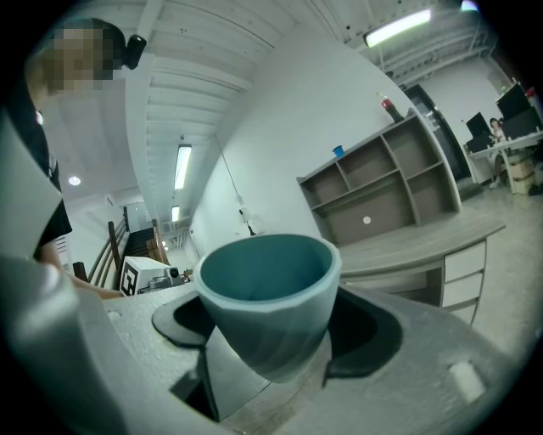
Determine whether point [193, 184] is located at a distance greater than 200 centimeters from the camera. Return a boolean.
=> True
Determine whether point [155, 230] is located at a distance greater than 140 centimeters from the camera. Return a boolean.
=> True
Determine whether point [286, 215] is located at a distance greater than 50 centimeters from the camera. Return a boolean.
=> True
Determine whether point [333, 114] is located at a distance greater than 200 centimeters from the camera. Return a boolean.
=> False
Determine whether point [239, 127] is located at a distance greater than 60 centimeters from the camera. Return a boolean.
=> True
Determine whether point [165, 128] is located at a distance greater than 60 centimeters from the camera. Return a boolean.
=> True
